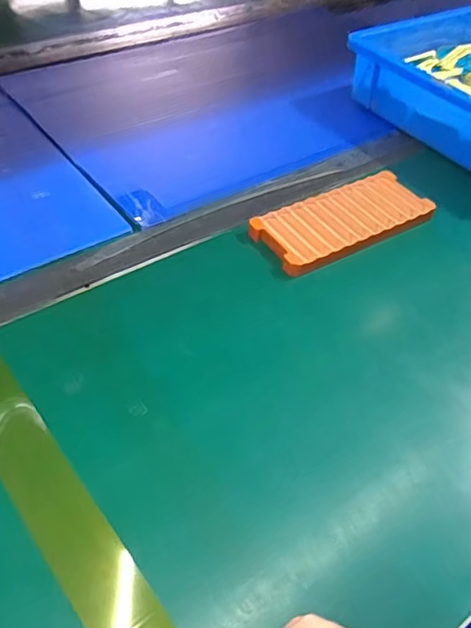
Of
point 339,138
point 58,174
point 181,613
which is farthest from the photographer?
point 339,138

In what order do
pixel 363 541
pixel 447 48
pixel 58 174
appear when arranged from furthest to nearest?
1. pixel 447 48
2. pixel 58 174
3. pixel 363 541

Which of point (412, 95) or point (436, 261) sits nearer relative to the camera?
point (436, 261)

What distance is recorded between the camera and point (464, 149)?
575mm

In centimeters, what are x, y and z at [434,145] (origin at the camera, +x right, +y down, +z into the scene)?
(23.3, -19.7, 60.9)

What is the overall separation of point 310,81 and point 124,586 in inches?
26.44

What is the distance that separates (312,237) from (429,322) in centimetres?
12.9

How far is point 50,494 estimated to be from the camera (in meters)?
0.251

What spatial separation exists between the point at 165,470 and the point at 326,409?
0.119m

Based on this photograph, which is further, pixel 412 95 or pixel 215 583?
pixel 412 95

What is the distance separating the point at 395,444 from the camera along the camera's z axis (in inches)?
13.73

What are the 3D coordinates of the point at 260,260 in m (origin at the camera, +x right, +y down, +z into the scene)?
(0.023, -0.047, 0.468)

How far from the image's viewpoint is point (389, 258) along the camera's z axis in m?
0.479

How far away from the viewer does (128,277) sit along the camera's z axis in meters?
0.453

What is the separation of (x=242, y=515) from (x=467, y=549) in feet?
0.442

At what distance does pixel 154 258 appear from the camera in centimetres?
47.0

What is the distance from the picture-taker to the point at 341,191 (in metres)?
0.526

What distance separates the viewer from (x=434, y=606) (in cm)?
27.7

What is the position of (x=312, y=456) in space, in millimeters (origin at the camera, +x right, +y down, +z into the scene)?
(51, 95, 341)

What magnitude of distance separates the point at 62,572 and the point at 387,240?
15.15 inches

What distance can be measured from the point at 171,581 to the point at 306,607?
2.96 inches

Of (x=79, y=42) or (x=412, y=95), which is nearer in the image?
(x=412, y=95)

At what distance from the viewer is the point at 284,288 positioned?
44.5 centimetres
